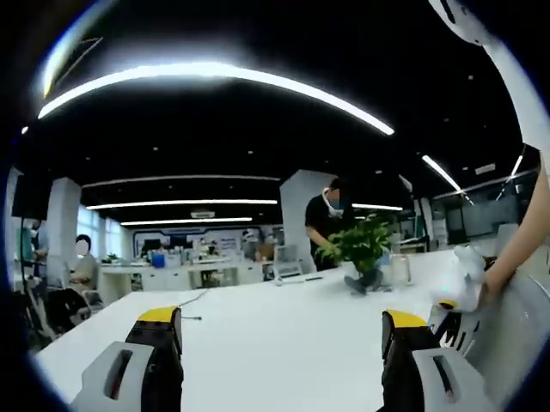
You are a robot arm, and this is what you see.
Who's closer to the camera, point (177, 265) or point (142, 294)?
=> Point (142, 294) is nearer.
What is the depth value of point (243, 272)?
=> Around 2.63 metres.
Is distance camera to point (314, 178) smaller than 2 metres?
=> no
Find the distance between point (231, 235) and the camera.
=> It's roughly 4.44 metres from the lens.
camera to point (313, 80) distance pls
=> I'd say 1.45 metres.
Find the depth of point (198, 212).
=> It's about 4.44 metres away.
